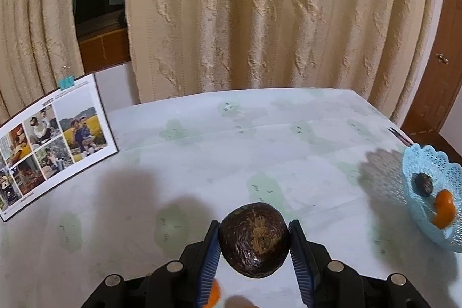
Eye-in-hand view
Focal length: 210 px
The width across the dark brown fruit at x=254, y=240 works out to 37 mm.
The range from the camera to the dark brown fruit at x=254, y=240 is 103 mm.
